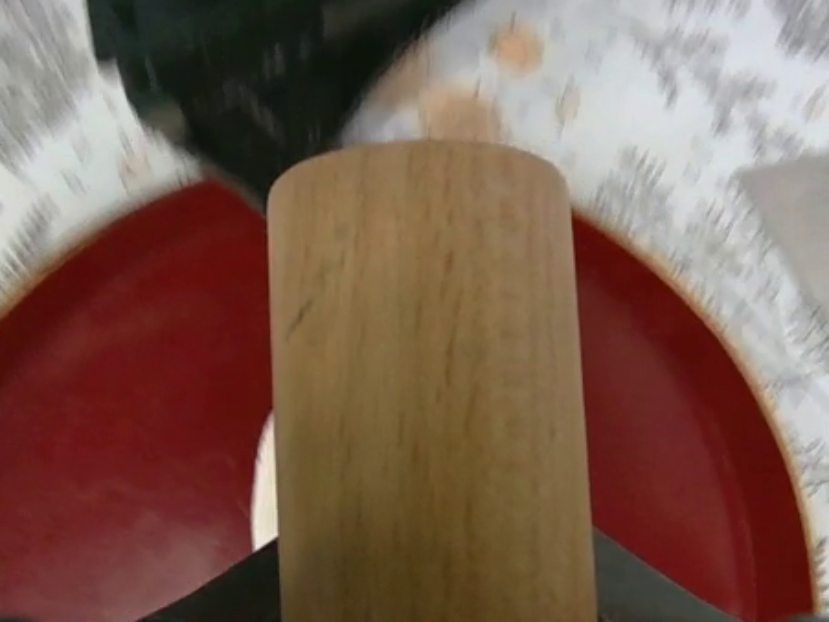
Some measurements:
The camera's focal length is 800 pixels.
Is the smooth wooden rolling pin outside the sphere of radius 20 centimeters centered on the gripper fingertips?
nope
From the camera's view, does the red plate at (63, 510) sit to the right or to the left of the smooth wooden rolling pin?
left
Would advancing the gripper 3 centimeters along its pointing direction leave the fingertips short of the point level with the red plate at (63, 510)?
yep
